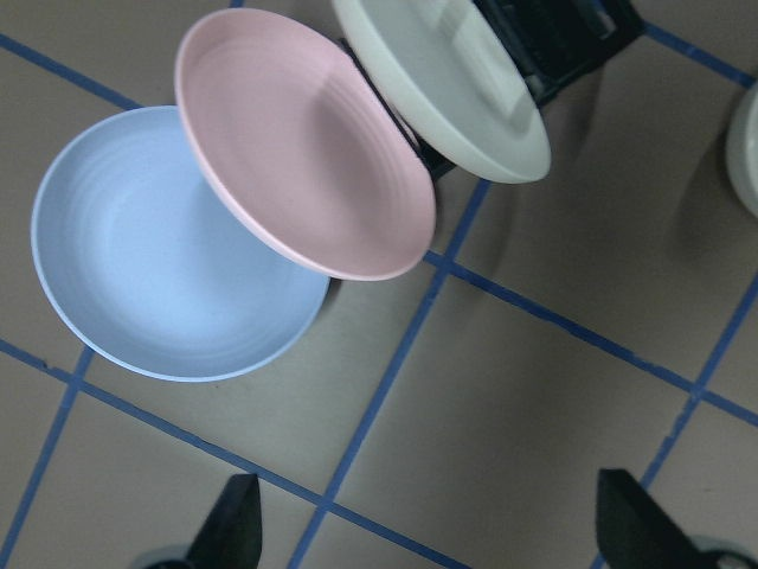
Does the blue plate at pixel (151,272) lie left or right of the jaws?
left
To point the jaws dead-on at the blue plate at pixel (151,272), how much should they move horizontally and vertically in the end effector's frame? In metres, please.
0.193 left, 0.039 up
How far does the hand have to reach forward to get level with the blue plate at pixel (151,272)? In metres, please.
0.268
